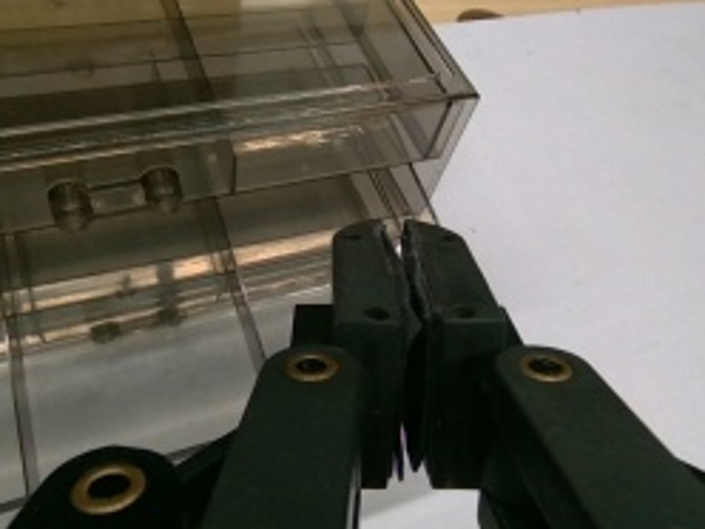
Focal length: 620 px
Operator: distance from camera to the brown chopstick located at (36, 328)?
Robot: The camera can't see the brown chopstick from here.
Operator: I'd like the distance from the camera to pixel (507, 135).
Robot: I'd estimate 34.3 centimetres.
